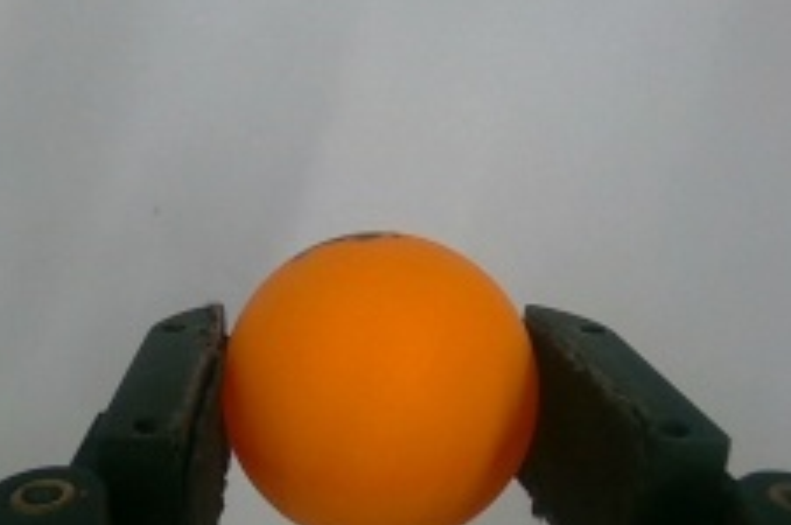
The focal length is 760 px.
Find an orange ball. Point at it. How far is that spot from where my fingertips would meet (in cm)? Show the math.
Where the fingertips would meet: at (373, 369), depth ≈ 11.4 cm
Orange ball: at (383, 383), depth ≈ 7.6 cm
Forward = object depth - fingertip depth = 7.6 - 11.4 = -3.8 cm
Right of the fingertips ≈ -0.2 cm
Down from the fingertips ≈ -0.1 cm
Total distance = sqrt(forward^2 + right^2 + down^2) = sqrt((-3.8)^2 + (-0.2)^2 + (-0.1)^2) = 3.8 cm
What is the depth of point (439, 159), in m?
0.236
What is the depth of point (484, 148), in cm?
23.6
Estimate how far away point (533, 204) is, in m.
0.235
